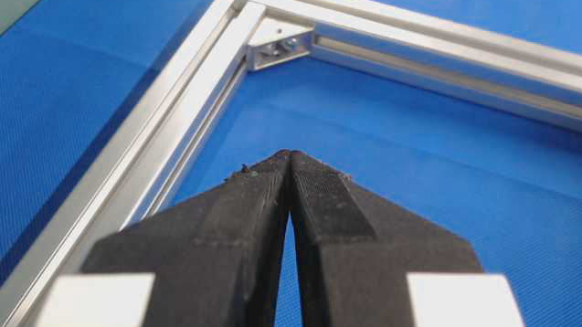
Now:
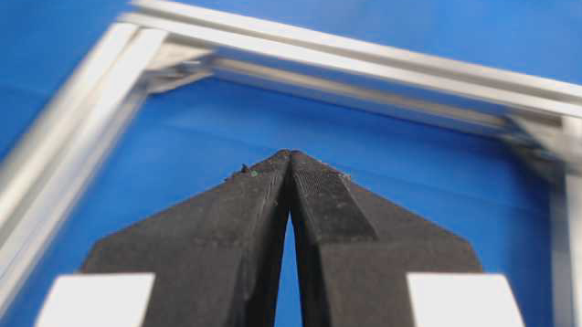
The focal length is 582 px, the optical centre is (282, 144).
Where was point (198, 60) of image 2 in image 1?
[296, 37]
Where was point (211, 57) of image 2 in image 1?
[309, 34]
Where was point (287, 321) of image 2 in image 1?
hidden
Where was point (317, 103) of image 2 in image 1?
[417, 89]
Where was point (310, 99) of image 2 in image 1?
[410, 84]
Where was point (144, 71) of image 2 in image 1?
[243, 47]
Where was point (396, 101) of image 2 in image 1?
[504, 92]
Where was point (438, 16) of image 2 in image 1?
[543, 2]
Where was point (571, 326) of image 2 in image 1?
out of view
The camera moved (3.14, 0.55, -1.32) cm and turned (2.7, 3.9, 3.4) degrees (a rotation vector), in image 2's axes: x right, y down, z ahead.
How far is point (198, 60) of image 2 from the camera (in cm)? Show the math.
In image 1: (296, 37)
Lens distortion: small
Corrected for the turn = (296, 37) rotated by (-2.7, -3.9, -3.4) degrees = (251, 66)
Shift in x = 251 - 198 = 53 px
Pixels from centre = 251 - 282 = -31 px
Depth = (focal length * move right - pixels from centre * move ahead) / shift = (582 * 3.14 - (-31) * (-1.32)) / 53 = (1827.48 - 40.92) / 53 = 1786.56 / 53 = 33.7 cm
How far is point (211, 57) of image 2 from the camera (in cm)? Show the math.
In image 1: (309, 34)
Lens distortion: small
Corrected for the turn = (309, 34) rotated by (-2.7, -3.9, -3.4) degrees = (264, 62)
Shift in x = 264 - 211 = 53 px
Pixels from centre = 264 - 282 = -18 px
Depth = (focal length * move right - pixels from centre * move ahead) / shift = (582 * 3.14 - (-18) * (-1.32)) / 53 = (1827.48 - 23.76) / 53 = 1803.72 / 53 = 34.0 cm
